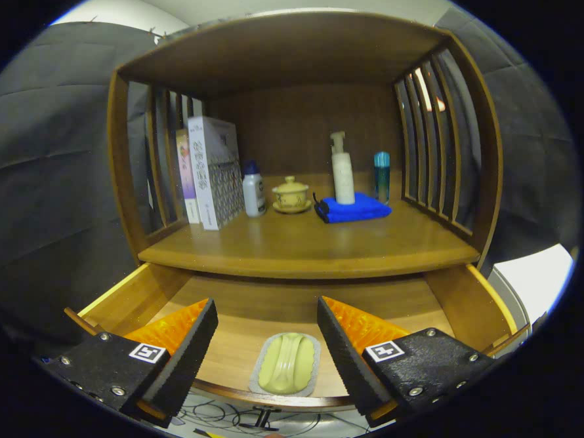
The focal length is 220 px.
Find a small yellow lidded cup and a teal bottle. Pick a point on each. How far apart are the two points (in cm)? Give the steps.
Small yellow lidded cup: at (291, 195), depth ≈ 43.6 cm
Teal bottle: at (381, 176), depth ≈ 41.0 cm
Gap in the image plane ≈ 20.2 cm
Depth gap = 43.6 - 41.0 = 2.6 cm
Total distance = √(gap in the image plane² + depth gap²) = √(20.2² + 2.6²) = 20.4 cm
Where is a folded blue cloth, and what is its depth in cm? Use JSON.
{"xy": [352, 210], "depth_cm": 38.2}
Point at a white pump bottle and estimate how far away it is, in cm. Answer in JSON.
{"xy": [343, 168], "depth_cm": 43.5}
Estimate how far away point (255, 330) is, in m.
0.262
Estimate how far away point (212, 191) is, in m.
0.386
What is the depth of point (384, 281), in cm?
32.5
